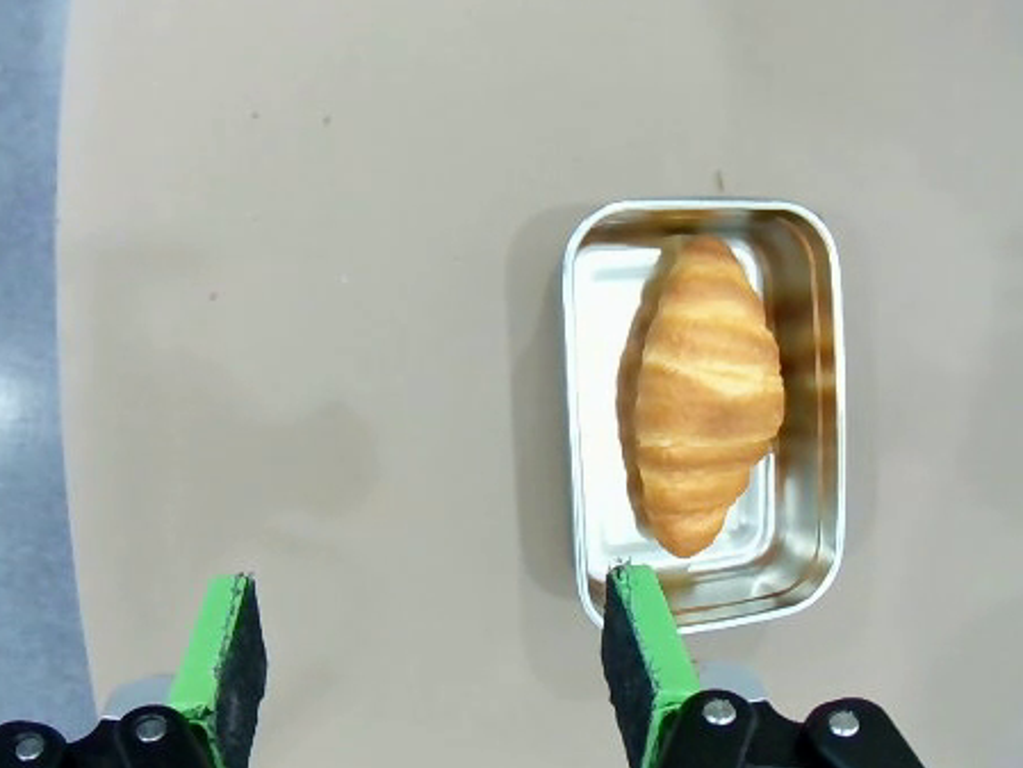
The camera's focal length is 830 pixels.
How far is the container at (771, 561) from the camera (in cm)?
38.4
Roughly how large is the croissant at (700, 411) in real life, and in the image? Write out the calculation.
Real size ≈ 14.6 cm
Edge pixels: (700, 238), (700, 550)
Size in pixels = 550 − 238 = 312 px
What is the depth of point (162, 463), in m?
0.362
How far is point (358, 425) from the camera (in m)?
0.373
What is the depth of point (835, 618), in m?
0.414
